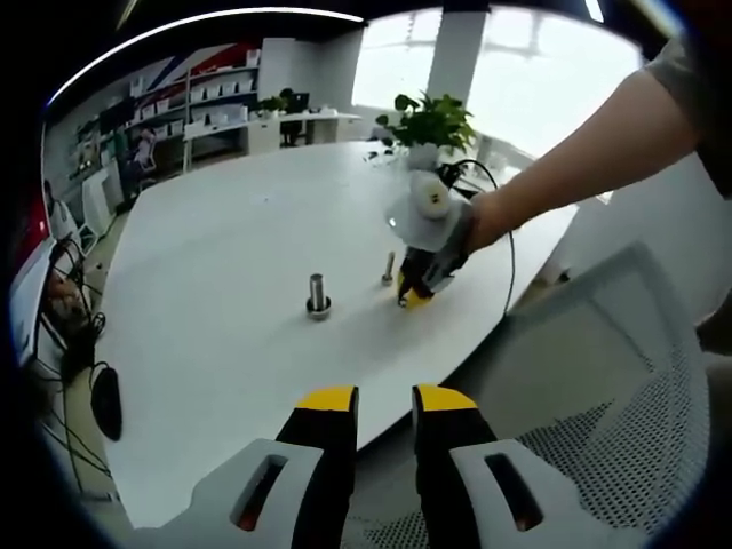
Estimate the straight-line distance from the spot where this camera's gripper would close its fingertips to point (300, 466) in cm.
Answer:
7.6

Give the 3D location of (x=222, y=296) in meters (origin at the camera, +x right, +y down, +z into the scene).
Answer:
(-0.255, 0.028, 0.329)

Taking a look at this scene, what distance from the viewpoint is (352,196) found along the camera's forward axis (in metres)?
0.66

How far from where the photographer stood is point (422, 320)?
358mm

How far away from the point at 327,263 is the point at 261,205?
31.0 centimetres

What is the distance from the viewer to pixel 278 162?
85.0cm

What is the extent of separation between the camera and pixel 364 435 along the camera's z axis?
0.734 ft

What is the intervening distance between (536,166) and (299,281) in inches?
15.00

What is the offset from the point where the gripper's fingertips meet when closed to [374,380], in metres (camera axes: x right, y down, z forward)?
(-0.006, 0.072, 0.153)

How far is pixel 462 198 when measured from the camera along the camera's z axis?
0.24 m

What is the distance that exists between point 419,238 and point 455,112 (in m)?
0.91

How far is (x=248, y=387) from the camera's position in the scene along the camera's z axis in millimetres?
239

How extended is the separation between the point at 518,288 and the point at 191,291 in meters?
0.63

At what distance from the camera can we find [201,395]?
8.35 inches

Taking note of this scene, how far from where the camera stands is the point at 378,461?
0.680ft

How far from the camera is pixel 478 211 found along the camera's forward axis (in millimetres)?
261

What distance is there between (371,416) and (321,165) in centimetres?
88.8

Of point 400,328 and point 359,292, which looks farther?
point 359,292

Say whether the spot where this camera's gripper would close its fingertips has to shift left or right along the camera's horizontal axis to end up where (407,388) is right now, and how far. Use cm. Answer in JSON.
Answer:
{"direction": "right", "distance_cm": 3.5}

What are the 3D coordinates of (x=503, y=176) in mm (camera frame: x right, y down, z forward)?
(750, -629, 1257)

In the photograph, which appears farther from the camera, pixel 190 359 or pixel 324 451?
pixel 190 359

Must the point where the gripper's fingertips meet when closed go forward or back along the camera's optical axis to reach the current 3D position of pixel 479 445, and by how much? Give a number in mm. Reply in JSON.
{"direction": "back", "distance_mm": 66}

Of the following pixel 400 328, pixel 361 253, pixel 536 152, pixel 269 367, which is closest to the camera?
pixel 269 367

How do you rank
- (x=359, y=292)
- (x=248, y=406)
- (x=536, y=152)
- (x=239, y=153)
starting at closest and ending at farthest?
(x=248, y=406) → (x=359, y=292) → (x=536, y=152) → (x=239, y=153)

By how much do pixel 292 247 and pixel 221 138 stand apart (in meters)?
5.32

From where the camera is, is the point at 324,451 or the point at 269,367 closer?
the point at 324,451

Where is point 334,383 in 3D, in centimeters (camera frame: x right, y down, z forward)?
(-5.5, 12.4, 26.5)
